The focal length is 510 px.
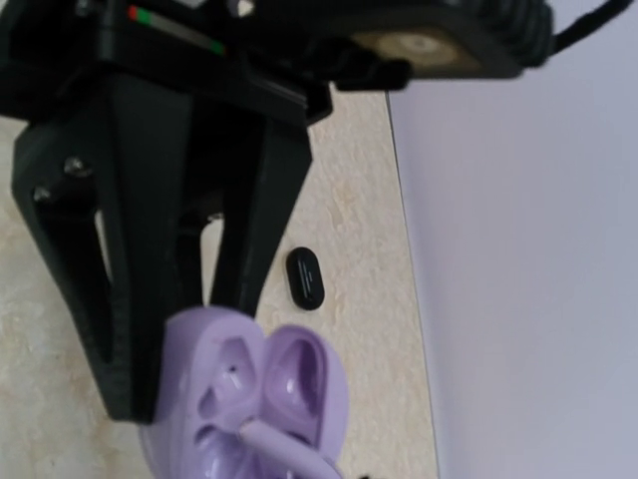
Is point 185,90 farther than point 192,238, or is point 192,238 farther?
point 192,238

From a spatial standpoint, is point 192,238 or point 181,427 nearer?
point 181,427

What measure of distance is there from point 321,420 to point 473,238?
69.5 centimetres

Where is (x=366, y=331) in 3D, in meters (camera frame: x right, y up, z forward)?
(0.064, -0.113, 0.620)

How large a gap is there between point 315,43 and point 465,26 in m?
0.033

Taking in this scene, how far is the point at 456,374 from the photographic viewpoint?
28.95 inches

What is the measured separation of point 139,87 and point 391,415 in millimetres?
589

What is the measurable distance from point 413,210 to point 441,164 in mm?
89

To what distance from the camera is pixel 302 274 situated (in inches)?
20.22

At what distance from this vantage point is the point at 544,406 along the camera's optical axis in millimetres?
646

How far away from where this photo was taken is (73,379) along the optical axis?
31.7cm

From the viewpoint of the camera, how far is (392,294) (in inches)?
27.38

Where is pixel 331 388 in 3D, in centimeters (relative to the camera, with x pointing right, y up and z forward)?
(0.4, -3.4, 11.3)

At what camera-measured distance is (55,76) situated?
10.6 centimetres

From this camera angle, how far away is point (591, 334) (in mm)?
627

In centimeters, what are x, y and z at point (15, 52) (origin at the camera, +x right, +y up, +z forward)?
(-6.7, 4.2, 10.0)

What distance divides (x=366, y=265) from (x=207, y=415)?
55.7cm

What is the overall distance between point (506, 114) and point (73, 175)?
75.9 cm

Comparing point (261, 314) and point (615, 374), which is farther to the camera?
point (615, 374)

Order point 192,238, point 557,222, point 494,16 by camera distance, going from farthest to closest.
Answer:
point 557,222 > point 192,238 > point 494,16

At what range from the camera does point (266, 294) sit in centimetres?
49.3

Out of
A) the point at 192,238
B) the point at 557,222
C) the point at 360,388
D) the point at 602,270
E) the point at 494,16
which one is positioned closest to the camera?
the point at 494,16

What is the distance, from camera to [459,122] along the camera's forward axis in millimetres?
812
